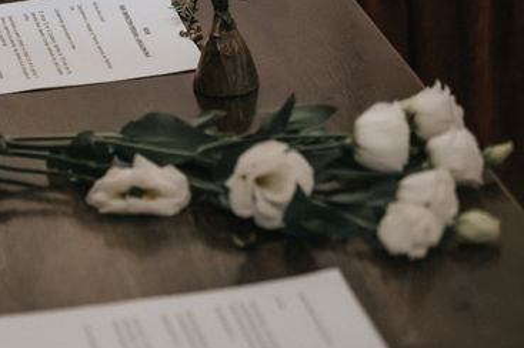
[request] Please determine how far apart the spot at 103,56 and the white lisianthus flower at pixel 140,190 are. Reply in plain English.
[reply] The white lisianthus flower at pixel 140,190 lies at a distance from the spot at 103,56 of about 0.9 ft.
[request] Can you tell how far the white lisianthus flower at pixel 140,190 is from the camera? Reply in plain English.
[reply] The distance between the lens and the white lisianthus flower at pixel 140,190 is 5.2 ft.
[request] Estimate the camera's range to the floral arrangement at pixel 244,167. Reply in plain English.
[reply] Judging by eye, the floral arrangement at pixel 244,167 is 5.1 ft from the camera.
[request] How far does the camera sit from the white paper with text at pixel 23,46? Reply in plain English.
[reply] The white paper with text at pixel 23,46 is at a depth of 6.2 ft.
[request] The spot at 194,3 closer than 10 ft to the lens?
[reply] Yes.
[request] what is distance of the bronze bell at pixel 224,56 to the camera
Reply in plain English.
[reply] The image puts the bronze bell at pixel 224,56 at a depth of 5.7 ft.
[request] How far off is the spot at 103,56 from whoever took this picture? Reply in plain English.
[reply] The camera is separated from the spot at 103,56 by 6.1 ft.
